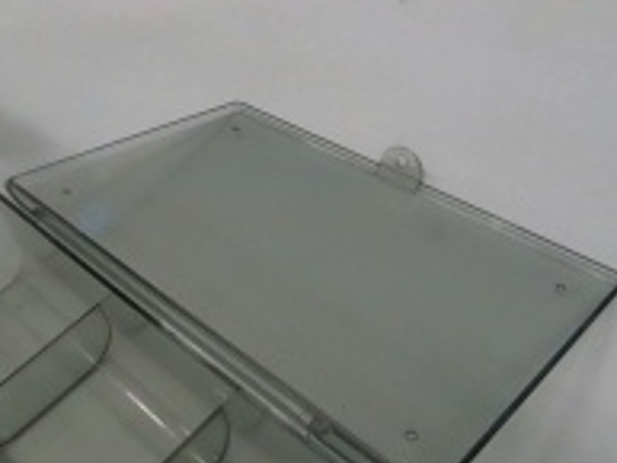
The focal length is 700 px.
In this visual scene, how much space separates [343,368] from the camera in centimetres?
23.1

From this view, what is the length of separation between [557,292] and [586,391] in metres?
0.04

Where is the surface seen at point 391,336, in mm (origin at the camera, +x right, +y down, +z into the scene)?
(27, 35, 238)

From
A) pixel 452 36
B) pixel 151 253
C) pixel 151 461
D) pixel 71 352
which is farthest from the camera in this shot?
pixel 452 36

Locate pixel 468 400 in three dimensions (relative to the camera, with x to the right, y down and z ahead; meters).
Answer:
(0.048, 0.051, 0.220)

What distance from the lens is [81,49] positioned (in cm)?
38.7

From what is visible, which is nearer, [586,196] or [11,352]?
[11,352]

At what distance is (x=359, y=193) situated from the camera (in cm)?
28.5

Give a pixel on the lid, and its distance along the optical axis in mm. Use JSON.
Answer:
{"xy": [324, 279], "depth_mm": 257}

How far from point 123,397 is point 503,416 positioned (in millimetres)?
118

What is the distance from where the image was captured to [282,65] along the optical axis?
0.35 meters

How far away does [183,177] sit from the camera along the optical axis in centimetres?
30.2

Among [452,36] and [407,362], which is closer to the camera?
[407,362]

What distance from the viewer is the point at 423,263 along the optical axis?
10.15 inches

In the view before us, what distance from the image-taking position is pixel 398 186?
0.937 feet

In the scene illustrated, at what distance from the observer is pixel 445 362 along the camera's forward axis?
0.23 m

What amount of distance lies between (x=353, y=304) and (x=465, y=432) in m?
0.06

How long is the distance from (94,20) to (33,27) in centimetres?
4.1
